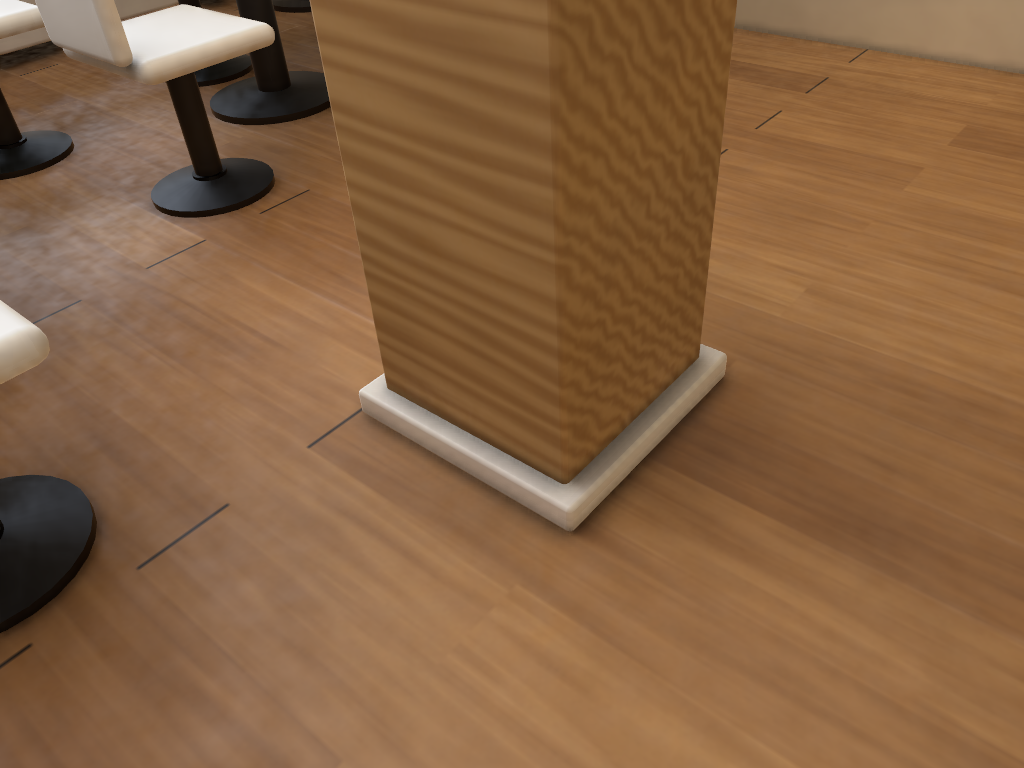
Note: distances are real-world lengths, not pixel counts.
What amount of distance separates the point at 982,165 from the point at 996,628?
63.21 inches

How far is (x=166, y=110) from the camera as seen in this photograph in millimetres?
3031

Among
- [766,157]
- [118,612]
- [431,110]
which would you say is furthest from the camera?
[766,157]

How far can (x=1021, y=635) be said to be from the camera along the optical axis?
1174mm

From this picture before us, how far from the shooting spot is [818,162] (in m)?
2.383

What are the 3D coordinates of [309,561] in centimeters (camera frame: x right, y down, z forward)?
(-33.3, 29.2, 135.4)

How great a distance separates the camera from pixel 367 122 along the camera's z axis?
1.210 m

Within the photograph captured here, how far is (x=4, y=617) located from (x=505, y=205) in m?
0.997

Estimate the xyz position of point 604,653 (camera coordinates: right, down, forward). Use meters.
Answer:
(0.134, 0.390, 1.191)

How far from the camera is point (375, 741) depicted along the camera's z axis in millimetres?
1108

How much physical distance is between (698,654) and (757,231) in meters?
1.254

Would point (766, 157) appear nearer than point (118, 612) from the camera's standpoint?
No

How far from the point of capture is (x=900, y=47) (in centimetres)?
302.2

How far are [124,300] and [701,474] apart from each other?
145.0 cm

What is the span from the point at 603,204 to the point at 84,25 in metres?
1.548

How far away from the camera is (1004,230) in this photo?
2.032m

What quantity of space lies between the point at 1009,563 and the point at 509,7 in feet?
3.595

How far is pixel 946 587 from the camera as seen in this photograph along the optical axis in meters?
1.243

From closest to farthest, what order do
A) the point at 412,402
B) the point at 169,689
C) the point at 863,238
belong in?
the point at 169,689 < the point at 412,402 < the point at 863,238

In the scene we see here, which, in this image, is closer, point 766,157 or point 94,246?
point 94,246

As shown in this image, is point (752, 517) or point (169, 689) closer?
point (169, 689)

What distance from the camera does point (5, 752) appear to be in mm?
1127

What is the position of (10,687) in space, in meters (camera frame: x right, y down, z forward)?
(-0.733, 0.444, 1.204)
